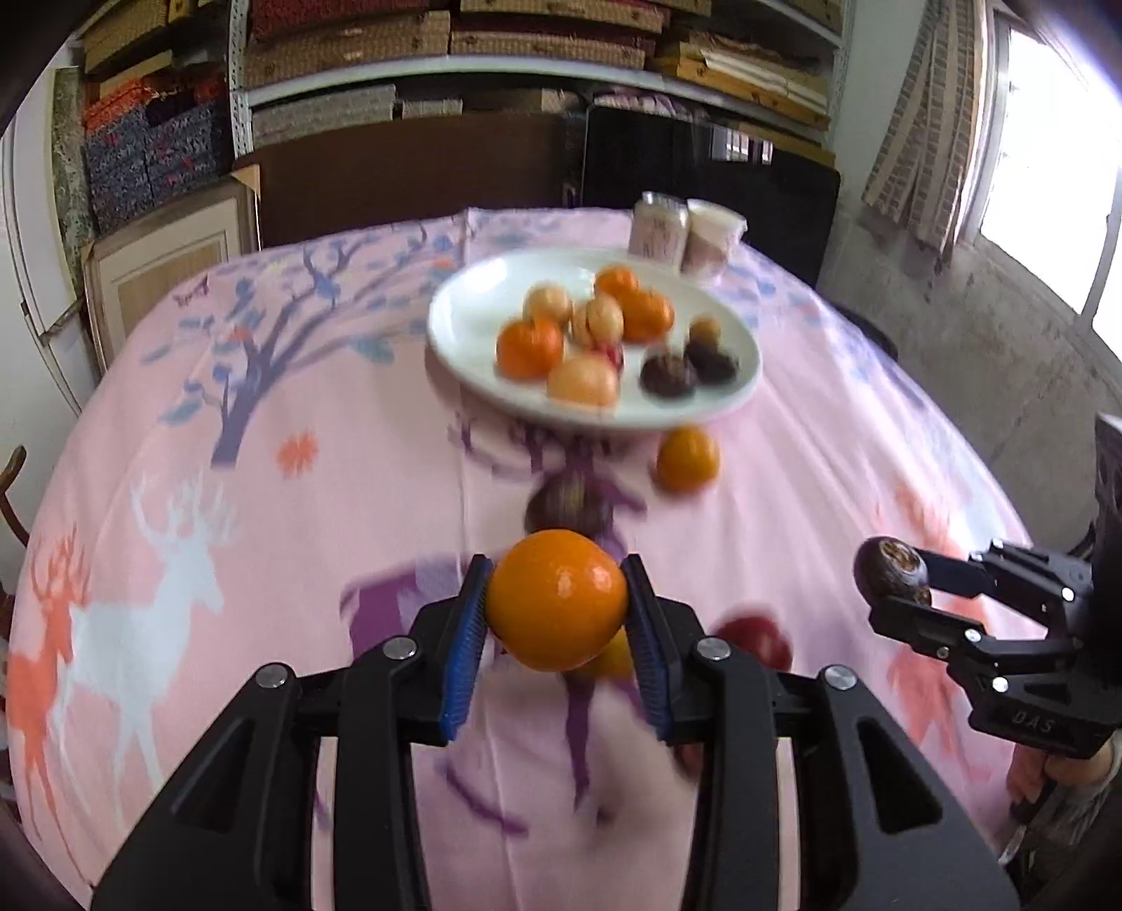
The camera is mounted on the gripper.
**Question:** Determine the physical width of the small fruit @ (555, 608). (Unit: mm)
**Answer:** 33 mm, roughly.

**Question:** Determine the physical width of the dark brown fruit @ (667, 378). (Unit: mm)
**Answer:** 37 mm, roughly.

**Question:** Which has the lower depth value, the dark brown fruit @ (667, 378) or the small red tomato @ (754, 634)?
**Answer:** Pretty sure it's the small red tomato.

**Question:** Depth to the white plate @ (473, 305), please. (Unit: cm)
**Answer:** 34 cm from the camera.

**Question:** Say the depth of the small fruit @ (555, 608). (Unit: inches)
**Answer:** It's roughly 4 in from the lens.

